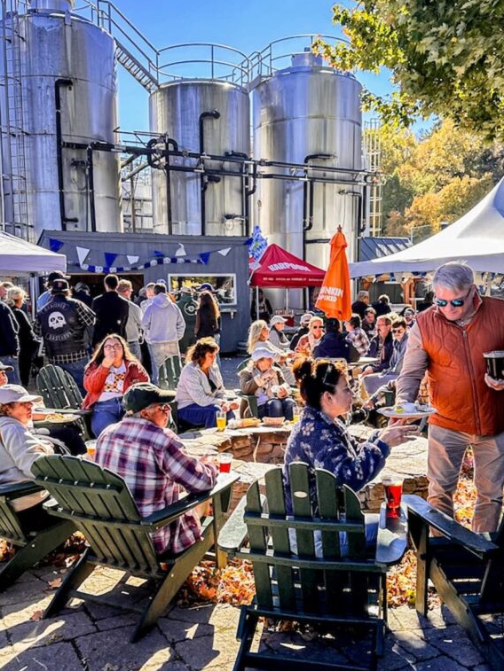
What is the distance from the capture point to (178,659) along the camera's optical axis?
9.19 ft

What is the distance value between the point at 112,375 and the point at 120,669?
11.0 ft

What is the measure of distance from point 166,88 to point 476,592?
20607 mm

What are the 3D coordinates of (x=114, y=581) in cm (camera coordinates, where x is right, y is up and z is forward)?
(-88, -157, 362)

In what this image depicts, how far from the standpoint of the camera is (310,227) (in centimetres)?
2066

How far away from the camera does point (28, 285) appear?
15.3 meters

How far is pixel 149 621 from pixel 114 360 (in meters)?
3.11

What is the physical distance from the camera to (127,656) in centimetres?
281

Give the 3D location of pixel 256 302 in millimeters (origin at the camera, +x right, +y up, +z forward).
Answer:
(126, 872, 15715)

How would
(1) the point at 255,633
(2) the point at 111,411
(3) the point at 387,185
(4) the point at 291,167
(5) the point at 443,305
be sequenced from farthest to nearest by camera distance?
1. (3) the point at 387,185
2. (4) the point at 291,167
3. (2) the point at 111,411
4. (5) the point at 443,305
5. (1) the point at 255,633

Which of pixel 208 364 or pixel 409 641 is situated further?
pixel 208 364

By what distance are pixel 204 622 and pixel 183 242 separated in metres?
12.3

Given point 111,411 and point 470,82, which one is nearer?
point 470,82

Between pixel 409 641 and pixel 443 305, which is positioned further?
pixel 443 305

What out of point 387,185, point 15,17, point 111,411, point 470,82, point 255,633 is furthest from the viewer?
point 387,185

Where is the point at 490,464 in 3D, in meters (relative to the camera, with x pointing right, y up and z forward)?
(1.48, -0.81, 3.60)

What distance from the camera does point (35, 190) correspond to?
16.3m

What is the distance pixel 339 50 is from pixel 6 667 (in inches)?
239

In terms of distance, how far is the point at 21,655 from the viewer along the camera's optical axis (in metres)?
2.83

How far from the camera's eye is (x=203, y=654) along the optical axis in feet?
9.31

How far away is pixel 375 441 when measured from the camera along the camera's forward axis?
2951 mm

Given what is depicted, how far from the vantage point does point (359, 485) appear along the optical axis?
280cm

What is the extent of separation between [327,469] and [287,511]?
29 centimetres
